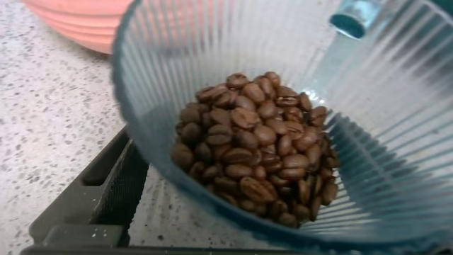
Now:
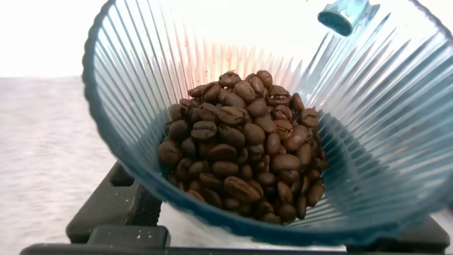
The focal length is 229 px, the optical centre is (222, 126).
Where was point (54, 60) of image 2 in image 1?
out of view
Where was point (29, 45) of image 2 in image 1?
out of view
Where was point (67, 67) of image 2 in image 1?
out of view
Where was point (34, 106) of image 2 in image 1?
out of view
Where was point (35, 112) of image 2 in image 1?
out of view
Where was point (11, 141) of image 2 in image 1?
out of view
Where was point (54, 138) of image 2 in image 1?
out of view
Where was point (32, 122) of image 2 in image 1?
out of view
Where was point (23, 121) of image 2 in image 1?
out of view
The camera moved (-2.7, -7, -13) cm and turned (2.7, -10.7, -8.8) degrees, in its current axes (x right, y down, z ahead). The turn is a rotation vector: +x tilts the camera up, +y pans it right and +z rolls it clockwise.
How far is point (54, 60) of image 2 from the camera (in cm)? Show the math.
Match in image 1: out of view, so can't triangulate
Estimated depth: about 36.5 cm
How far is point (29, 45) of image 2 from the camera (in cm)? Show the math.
Match in image 1: out of view, so can't triangulate
Estimated depth: about 34.1 cm
